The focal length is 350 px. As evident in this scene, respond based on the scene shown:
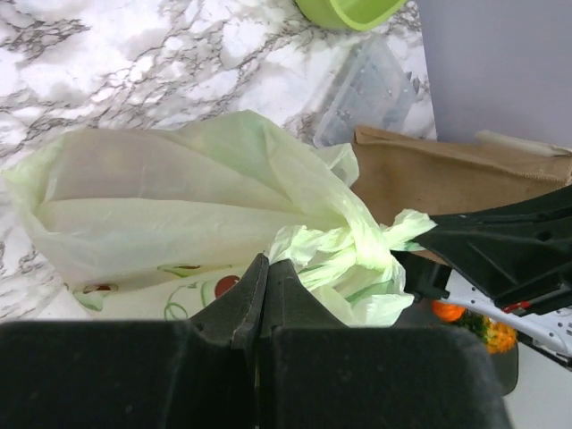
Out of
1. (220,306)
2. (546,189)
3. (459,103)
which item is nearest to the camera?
(220,306)

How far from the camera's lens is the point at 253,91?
45.0 cm

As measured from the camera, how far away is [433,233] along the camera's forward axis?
0.839ft

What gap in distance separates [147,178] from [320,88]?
11.58 inches

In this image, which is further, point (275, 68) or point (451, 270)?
point (451, 270)

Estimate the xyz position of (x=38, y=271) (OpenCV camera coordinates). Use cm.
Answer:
(-24.1, 5.1, 33.5)

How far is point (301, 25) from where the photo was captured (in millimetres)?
480

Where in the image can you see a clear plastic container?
[371,88]

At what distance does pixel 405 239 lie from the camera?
0.848 feet

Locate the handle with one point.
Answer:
(294,244)

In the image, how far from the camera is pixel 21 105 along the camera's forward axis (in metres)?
0.309

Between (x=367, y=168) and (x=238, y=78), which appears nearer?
(x=238, y=78)

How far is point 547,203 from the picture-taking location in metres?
0.238

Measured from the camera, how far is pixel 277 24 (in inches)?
17.99

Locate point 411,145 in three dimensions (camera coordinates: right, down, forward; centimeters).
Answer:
(15.3, -9.1, 43.4)

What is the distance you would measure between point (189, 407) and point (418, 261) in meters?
0.532

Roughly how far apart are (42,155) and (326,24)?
0.370 m

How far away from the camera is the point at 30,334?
0.108 feet

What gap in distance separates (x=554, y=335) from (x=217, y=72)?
1.833 ft
